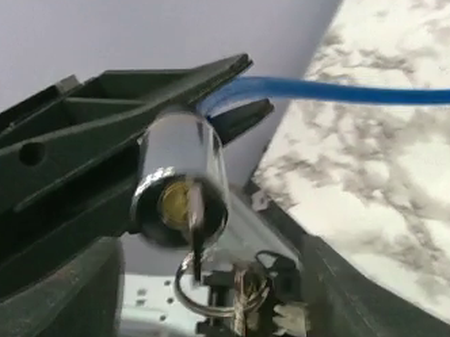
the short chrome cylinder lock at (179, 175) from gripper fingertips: 32 millimetres
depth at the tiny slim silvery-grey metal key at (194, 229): 128 millimetres
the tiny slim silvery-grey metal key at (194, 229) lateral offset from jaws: Left 3 millimetres
